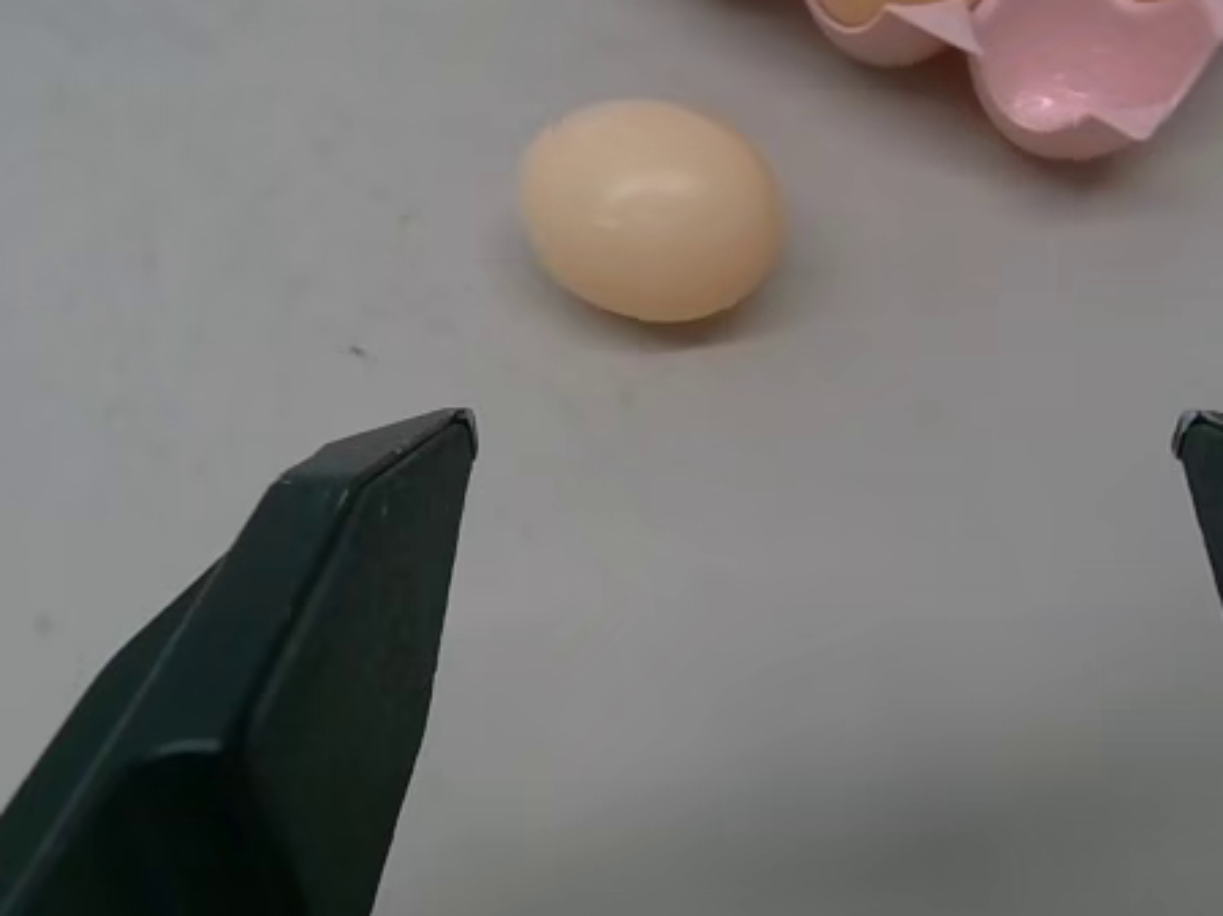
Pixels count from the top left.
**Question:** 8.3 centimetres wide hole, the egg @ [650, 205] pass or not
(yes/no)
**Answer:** Yes

